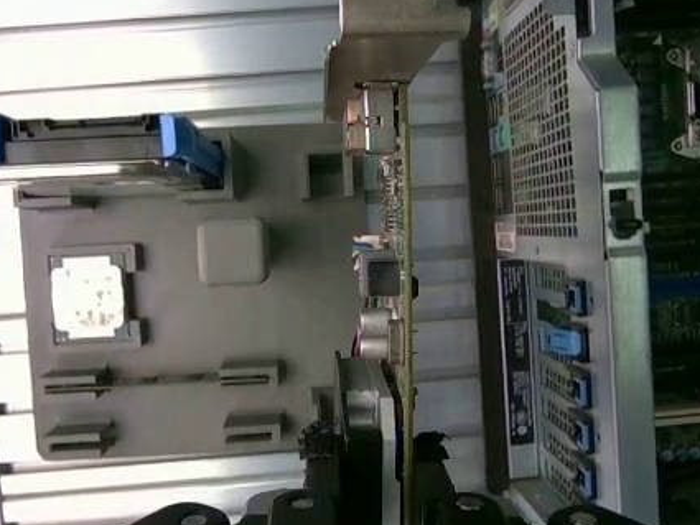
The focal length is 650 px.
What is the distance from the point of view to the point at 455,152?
0.42 metres

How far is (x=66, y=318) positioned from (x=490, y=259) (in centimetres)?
26.5

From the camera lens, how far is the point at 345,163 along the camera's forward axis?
1.237ft

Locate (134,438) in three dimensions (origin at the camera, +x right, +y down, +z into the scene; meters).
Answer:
(-0.139, 0.114, 0.414)

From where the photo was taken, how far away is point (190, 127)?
264mm

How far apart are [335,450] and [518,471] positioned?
31.2 cm

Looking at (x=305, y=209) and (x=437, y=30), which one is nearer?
(x=437, y=30)

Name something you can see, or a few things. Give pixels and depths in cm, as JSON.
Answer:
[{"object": "gpu", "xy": [392, 272], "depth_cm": 15.1}]

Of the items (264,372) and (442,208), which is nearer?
(264,372)

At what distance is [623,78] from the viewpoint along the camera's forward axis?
258 mm

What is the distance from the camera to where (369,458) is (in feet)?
0.45

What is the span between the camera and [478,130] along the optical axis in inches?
15.90

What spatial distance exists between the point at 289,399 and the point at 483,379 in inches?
4.92

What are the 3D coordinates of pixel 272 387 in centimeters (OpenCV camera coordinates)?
(-5.0, 8.0, 41.6)

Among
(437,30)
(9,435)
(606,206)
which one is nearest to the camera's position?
(437,30)

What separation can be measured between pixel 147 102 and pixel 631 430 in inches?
13.07

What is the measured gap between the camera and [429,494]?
119mm

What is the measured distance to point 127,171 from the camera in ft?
0.87
